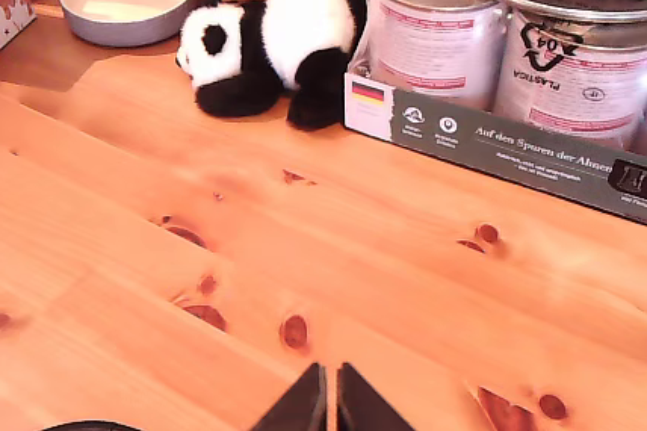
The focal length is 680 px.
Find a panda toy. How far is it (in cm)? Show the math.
Pixel: (272, 40)
Edges: (180, 33), (349, 58)
Apparent size = sqrt((349 - 180)^2 + (58 - 33)^2) = 171 px
Physical size: about 14.2 cm
Distance from the camera = focal length * physical size / apparent size = 680 * 14.2 / 171 = 56.5 cm
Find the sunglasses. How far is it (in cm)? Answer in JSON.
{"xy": [99, 428], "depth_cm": 36.6}
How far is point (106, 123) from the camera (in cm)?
55.5
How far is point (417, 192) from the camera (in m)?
0.494
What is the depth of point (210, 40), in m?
0.547
